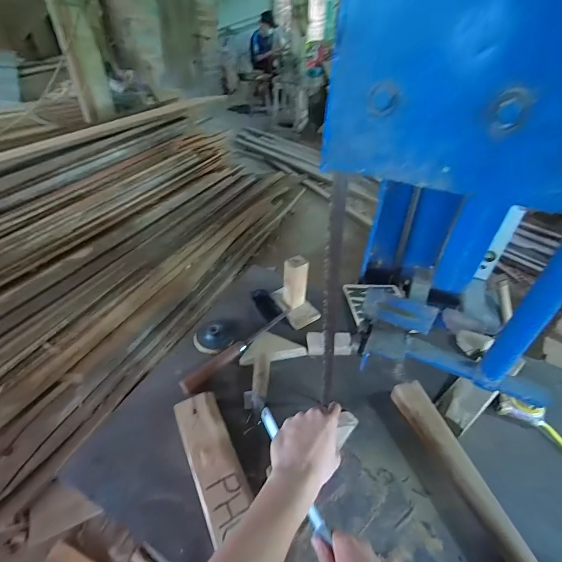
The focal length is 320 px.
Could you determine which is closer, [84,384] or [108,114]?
[84,384]

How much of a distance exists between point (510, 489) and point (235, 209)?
1.769 m

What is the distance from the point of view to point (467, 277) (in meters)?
0.870

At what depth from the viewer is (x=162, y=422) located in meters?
0.581

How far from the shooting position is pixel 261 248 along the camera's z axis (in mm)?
2163

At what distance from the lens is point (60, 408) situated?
118.6 centimetres

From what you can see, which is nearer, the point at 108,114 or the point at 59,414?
the point at 59,414

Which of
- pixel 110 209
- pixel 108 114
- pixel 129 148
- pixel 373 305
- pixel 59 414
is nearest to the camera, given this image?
pixel 373 305

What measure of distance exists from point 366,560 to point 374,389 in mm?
339

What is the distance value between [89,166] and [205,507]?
1530 millimetres

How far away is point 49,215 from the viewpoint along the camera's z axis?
1.273m

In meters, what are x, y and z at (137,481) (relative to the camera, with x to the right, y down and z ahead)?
(-0.237, 0.333, 0.536)

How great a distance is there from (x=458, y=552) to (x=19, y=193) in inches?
64.97

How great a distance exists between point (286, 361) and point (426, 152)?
1.721 feet

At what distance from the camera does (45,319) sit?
1.233 metres

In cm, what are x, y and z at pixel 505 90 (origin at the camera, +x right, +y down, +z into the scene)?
(15.0, -12.7, 21.6)

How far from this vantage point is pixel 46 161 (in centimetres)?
133.1

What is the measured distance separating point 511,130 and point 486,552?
1.859 ft

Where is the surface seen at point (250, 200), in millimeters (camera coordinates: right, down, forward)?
(-195, -519, 2078)

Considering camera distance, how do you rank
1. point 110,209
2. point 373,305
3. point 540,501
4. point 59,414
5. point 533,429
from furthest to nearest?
point 110,209
point 59,414
point 533,429
point 540,501
point 373,305

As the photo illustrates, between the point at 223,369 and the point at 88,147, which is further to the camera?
the point at 88,147

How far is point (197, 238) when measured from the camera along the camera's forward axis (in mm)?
1770

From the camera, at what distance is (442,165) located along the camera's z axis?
0.860 feet
